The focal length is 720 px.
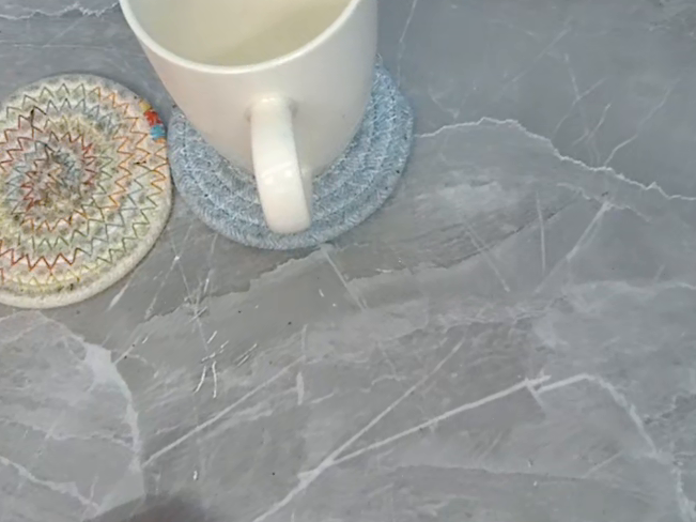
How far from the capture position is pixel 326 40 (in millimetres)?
206

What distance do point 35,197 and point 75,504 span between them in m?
0.12

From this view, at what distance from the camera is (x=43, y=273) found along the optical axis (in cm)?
29.9

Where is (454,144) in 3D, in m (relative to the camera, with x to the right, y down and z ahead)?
(0.045, -0.048, 0.310)

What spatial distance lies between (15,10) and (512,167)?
258 mm

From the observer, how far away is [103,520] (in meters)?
0.27

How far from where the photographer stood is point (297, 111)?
22.6 centimetres

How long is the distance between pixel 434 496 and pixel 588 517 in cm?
5.3

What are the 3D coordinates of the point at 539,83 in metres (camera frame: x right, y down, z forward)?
(0.084, -0.074, 0.316)

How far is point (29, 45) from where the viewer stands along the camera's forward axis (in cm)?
34.6

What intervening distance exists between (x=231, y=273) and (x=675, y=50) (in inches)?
8.41

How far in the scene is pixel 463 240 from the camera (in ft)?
0.97

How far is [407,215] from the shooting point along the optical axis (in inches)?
11.89

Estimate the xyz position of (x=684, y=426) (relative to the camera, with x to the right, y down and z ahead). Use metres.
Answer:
(0.120, 0.054, 0.269)

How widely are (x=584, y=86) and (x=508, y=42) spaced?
0.127 feet

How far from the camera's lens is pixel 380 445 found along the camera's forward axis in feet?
0.90

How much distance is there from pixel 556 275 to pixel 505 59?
9.7cm

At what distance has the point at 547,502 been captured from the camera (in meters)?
0.26
